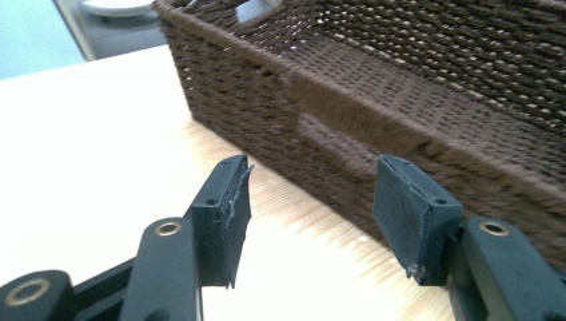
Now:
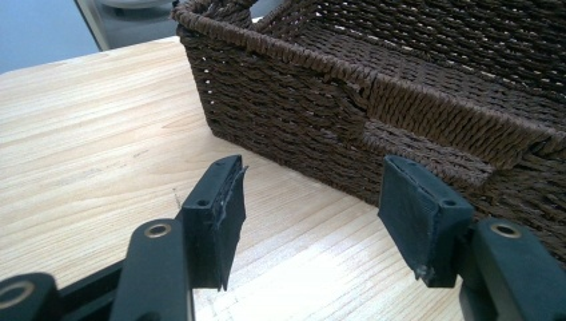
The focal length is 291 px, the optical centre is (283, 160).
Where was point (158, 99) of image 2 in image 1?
[136, 112]
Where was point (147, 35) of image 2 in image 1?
[133, 43]
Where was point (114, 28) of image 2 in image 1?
[99, 36]
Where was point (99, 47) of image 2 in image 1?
[84, 56]
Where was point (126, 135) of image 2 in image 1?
[103, 149]
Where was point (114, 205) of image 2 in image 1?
[89, 220]
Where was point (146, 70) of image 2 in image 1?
[125, 82]
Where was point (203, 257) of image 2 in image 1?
on the gripper
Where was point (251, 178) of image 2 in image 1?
hidden
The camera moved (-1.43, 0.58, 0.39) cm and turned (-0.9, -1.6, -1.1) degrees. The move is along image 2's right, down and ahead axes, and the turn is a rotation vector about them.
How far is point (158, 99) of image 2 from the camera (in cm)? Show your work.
Same point in image 1: (136, 112)
Lens distortion: small
Without the rotation = (136, 112) rotated by (0.9, 1.6, 1.1) degrees = (147, 105)
Shift in x = 147 − 158 = -11 px
Pixels from centre = 147 − 283 = -136 px
Depth = (focal length × move right − pixels from centre × move ahead) / shift = (291 × (-1.43) − (-136) × 0.39) / (-11) = (-416.13 − (-53.04)) / (-11) = -363.09 / (-11) = 33.0 cm
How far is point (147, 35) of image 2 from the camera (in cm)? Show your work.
Same point in image 1: (133, 43)
Lens distortion: small
Without the rotation = (133, 43) rotated by (0.9, 1.6, 1.1) degrees = (144, 37)
Shift in x = 144 − 147 = -3 px, too small to triangulate
Depth ≈ 153.2 cm
